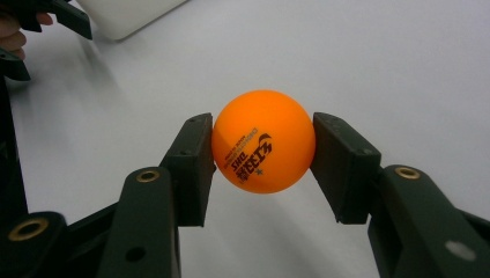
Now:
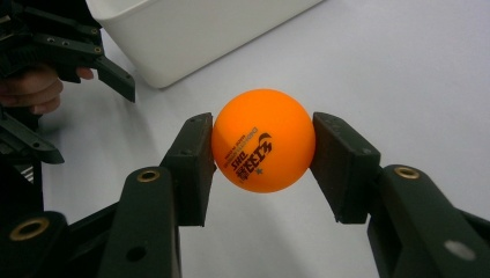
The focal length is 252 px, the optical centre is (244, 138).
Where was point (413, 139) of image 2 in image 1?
[323, 40]
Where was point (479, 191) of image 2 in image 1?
[367, 64]
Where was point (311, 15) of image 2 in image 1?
out of view
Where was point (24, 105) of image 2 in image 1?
out of view
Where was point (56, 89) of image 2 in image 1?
[19, 38]
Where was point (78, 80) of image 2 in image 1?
[39, 29]
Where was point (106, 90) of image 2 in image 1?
[70, 51]
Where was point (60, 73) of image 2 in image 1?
[22, 21]
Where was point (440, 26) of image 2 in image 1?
out of view
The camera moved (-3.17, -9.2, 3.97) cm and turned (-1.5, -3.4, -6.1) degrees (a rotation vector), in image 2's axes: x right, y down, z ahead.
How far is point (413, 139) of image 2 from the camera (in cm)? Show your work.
Same point in image 1: (323, 40)
Lens distortion: small
Corrected for the turn = (323, 40) rotated by (1.5, 3.4, 6.1) degrees = (351, 40)
Shift in y = 40 - 139 = -99 px
Pixels from centre = 40 - 138 = -98 px
Depth = (focal length · move down - pixels from centre · move ahead) / shift = (252 · (-9.2) - (-98) · 3.97) / (-99) = (-2318.4 - (-389.06)) / (-99) = -1929.34 / (-99) = 19.5 cm
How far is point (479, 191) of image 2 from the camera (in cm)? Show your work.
Same point in image 1: (367, 64)
Lens distortion: small
Corrected for the turn = (367, 64) rotated by (1.5, 3.4, 6.1) degrees = (395, 69)
Shift in y = 69 - 191 = -122 px
Pixels from centre = 69 - 138 = -69 px
Depth = (focal length · move down - pixels from centre · move ahead) / shift = (252 · (-9.2) - (-69) · 3.97) / (-122) = (-2318.4 - (-273.93)) / (-122) = -2044.47 / (-122) = 16.8 cm
